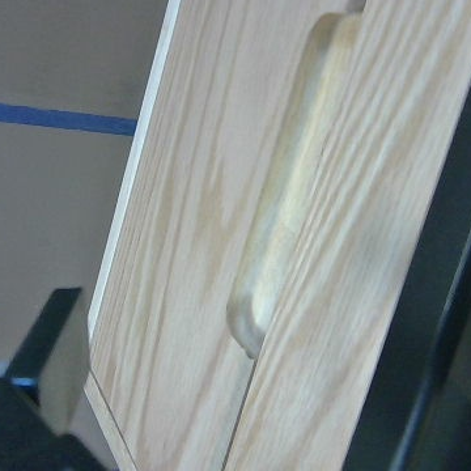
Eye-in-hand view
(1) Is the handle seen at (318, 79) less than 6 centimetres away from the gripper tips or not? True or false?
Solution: False.
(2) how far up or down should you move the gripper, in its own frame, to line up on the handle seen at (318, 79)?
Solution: 5.3 centimetres up.
